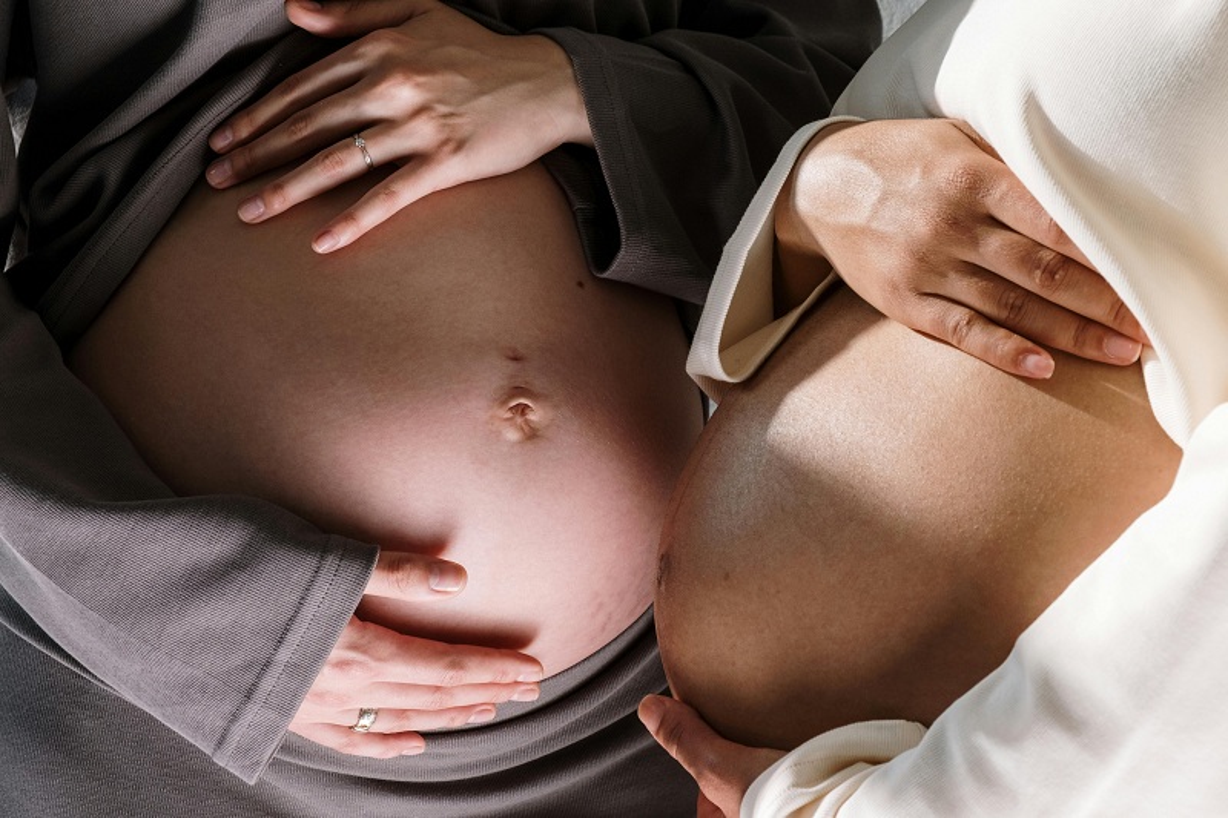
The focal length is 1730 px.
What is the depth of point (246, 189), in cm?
85.2
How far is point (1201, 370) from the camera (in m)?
0.635
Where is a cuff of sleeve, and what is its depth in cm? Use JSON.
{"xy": [751, 286], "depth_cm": 77.8}
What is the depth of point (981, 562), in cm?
67.0
